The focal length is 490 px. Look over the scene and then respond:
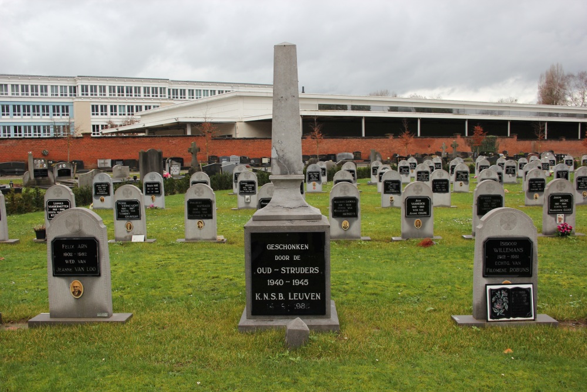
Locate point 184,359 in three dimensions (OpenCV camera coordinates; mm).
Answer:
(-1047, 1560, 4676)

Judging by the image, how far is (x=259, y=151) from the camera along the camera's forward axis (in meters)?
48.5

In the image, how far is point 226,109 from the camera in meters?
53.7

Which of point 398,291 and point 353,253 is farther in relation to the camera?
point 353,253

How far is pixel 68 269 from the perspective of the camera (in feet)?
18.5

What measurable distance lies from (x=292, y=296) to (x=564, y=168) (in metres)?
18.8

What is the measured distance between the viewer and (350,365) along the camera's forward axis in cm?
451

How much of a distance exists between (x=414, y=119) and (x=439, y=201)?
42.3m

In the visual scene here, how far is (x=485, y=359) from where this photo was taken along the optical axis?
4613 mm

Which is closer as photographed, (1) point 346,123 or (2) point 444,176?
(2) point 444,176

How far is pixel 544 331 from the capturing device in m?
5.24

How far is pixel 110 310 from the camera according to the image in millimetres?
5754

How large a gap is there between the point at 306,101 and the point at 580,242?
4283 cm

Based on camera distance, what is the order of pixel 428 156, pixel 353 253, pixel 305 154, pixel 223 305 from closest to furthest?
pixel 223 305 → pixel 353 253 → pixel 428 156 → pixel 305 154

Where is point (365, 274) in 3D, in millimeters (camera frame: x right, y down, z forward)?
(1181, 1272, 7965)

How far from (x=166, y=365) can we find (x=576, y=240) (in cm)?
973

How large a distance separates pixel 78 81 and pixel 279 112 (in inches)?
3206

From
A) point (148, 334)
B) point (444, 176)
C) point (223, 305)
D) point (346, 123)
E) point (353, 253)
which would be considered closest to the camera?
point (148, 334)

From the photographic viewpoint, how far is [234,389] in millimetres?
4098

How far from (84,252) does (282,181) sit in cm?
243

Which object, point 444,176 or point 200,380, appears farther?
point 444,176

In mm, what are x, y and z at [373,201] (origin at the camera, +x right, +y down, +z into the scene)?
(3142, 207, 19172)

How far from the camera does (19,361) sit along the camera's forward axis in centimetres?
461
